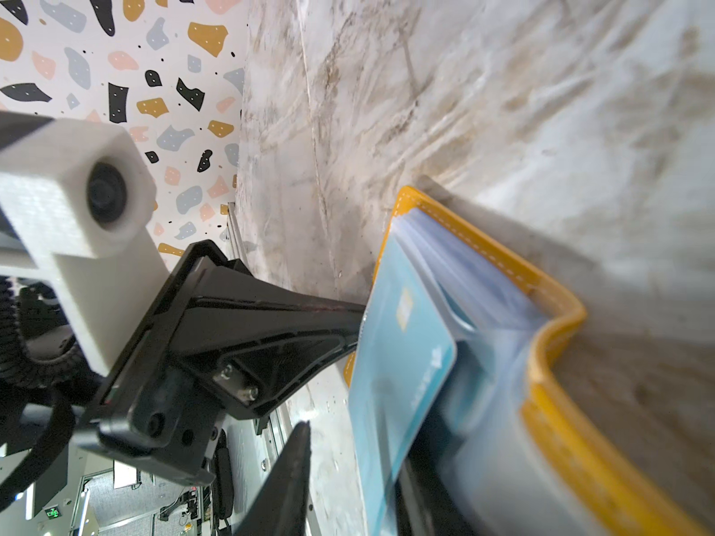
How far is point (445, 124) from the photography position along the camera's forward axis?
10.4 cm

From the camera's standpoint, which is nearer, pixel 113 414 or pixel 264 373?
pixel 113 414

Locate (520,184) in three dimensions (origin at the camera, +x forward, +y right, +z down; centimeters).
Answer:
(8.2, 4.4, -2.1)

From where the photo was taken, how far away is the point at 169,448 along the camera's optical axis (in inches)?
4.66

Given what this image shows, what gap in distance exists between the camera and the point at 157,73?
0.45 metres

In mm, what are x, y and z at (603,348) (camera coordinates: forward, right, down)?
(66, 53, 16)

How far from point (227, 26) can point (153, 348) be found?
1.694 feet

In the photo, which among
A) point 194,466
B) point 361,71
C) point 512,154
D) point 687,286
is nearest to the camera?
point 687,286

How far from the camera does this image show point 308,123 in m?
0.22

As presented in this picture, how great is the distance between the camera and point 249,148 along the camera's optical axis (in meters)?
0.41

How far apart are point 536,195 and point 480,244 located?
1.8cm

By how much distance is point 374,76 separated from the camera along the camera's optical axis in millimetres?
141

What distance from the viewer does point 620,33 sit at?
6.3cm

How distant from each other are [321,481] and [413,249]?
0.601 feet

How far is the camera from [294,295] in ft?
0.44

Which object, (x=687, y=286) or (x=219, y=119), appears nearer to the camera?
(x=687, y=286)

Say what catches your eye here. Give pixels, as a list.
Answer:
- teal credit card [393, 371]
- holder [556, 418]

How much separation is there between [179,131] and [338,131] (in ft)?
1.50
